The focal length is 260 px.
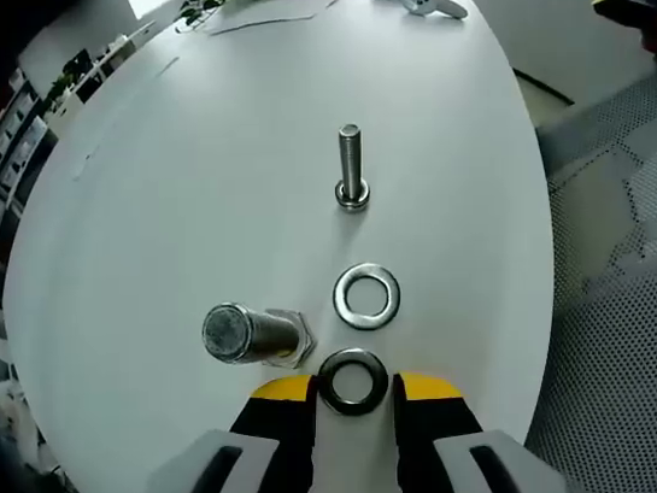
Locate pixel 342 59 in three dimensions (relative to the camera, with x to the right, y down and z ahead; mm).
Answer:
(11, -209, 229)

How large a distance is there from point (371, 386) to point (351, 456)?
0.146 feet

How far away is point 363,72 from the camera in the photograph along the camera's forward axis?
8.42 inches

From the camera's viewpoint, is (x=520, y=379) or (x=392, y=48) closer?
(x=520, y=379)

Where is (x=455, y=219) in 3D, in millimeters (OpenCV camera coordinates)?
(79, -18, 146)

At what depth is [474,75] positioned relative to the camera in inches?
8.20

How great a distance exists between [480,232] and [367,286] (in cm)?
8.2

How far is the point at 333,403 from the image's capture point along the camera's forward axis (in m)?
0.116

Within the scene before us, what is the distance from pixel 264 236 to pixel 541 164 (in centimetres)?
23.5

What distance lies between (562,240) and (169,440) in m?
0.337

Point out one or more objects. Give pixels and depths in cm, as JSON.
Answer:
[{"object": "white table", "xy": [189, 187], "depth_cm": 18.1}, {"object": "thin stud", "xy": [351, 164], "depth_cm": 11.7}, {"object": "thick bolt", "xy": [252, 335], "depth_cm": 7.1}]

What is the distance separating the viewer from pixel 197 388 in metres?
0.126

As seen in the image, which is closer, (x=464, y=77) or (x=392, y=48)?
(x=464, y=77)

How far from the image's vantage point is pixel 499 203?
0.148m

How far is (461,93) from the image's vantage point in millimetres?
194

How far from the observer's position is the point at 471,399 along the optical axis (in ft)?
0.352

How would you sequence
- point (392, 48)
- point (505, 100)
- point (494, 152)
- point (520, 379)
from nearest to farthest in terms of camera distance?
point (520, 379), point (494, 152), point (505, 100), point (392, 48)

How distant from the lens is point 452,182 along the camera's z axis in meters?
0.157
